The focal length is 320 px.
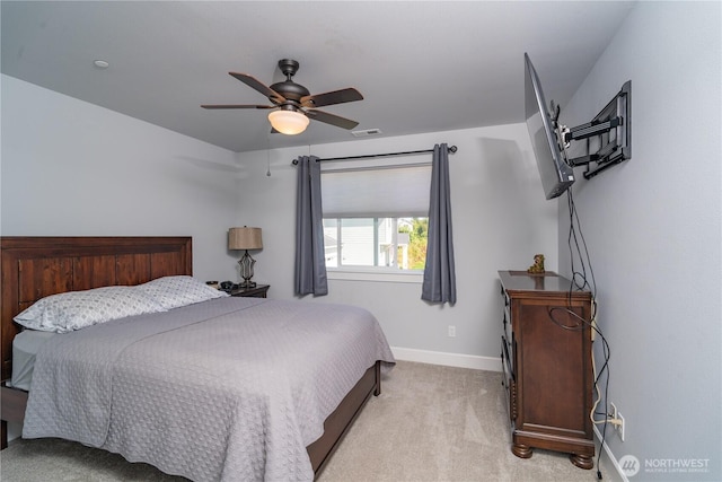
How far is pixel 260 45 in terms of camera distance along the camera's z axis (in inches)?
74.0

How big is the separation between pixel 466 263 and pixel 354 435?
6.52ft

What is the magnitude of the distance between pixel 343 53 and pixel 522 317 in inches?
76.5

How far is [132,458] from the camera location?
1603 mm

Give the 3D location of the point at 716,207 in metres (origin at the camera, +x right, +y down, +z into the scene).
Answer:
(1.17, -0.11, 1.06)

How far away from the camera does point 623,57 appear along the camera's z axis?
1.70 m

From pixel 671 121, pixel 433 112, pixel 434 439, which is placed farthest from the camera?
pixel 433 112

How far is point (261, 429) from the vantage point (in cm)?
139

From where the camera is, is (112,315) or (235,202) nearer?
(112,315)

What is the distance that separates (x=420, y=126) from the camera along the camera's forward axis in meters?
3.30

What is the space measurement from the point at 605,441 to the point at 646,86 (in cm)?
192

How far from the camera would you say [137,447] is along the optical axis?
1.59 meters

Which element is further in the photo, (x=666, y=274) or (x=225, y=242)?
(x=225, y=242)

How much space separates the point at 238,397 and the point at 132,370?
65 cm

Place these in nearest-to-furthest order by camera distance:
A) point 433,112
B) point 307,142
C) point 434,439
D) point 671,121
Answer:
point 671,121 → point 434,439 → point 433,112 → point 307,142

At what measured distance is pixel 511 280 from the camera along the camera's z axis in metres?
2.39

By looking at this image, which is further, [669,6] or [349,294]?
[349,294]

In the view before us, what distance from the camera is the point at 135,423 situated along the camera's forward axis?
5.23 feet

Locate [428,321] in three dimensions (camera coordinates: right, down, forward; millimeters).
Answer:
(736, 879, 3549)

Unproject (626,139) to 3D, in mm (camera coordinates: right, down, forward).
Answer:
(1318, -504, 1604)

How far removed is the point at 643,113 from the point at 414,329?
8.93 ft

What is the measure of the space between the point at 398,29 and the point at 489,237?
88.0 inches

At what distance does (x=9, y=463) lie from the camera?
1.97 m
